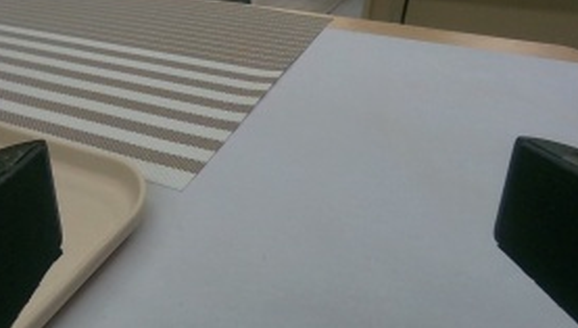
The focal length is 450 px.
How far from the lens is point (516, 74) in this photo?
0.355 m

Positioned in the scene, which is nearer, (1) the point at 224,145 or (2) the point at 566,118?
(1) the point at 224,145

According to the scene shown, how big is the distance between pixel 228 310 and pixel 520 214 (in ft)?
0.359

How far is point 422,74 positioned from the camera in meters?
0.349

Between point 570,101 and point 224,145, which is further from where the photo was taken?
point 570,101

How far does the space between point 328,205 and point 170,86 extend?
0.160 metres

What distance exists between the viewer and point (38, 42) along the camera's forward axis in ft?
1.235

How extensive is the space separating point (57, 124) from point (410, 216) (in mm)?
212

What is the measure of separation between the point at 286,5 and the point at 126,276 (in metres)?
2.886

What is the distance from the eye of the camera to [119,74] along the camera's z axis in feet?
1.085

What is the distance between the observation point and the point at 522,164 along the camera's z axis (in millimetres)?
92

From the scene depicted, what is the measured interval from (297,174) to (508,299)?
4.29 inches

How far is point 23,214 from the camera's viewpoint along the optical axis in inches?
2.91

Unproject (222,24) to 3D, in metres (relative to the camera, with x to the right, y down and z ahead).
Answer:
(-0.065, -0.134, 0.431)

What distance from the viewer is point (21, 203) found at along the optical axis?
0.074m

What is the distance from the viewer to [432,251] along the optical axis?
0.198 m

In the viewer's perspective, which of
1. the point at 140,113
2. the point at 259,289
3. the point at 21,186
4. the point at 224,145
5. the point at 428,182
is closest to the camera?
the point at 21,186

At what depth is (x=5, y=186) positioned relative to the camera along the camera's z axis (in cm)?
6.9

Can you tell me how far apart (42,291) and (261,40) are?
0.287 meters

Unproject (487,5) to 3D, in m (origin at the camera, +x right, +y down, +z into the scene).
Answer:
(0.579, -0.467, 1.391)

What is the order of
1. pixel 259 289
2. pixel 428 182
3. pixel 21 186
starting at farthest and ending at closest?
1. pixel 428 182
2. pixel 259 289
3. pixel 21 186

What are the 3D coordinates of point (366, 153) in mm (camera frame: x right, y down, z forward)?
(42, -6, 258)

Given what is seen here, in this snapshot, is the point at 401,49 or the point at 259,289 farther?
the point at 401,49
